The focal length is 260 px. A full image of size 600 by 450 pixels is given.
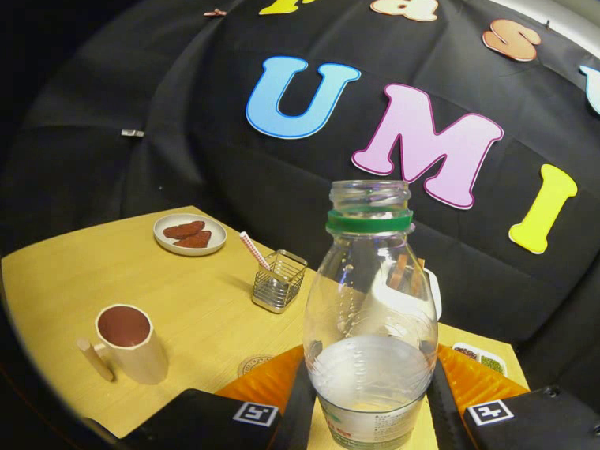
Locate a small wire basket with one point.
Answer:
[279, 280]

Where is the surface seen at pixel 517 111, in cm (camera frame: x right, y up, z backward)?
(57.1, 39.6, -46.8)

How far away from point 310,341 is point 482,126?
0.720m

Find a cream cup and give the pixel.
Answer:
[130,343]

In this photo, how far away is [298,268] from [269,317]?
131mm

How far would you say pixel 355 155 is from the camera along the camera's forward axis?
647 mm

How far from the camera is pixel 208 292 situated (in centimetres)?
49.9

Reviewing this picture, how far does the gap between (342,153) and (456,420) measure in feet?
2.236

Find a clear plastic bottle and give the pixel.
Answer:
(370,316)

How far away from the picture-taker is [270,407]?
6.8cm

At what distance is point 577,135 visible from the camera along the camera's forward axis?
39.1 cm

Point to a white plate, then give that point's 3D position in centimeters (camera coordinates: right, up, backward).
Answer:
(189, 234), at (-30.7, -2.3, -66.8)

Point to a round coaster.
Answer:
[253, 363]

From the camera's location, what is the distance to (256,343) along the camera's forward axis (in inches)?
15.53

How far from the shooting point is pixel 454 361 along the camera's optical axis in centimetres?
8.9

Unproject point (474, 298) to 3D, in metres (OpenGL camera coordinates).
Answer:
(0.496, -0.249, -0.596)

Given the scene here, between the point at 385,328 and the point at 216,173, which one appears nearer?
the point at 385,328

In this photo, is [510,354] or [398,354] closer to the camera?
[398,354]

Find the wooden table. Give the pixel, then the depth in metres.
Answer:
[193, 301], 0.456 metres

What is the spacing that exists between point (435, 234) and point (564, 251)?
0.451 meters

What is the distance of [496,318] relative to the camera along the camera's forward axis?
0.581m

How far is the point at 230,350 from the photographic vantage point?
1.182 ft

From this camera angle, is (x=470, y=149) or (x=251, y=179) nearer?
(x=470, y=149)
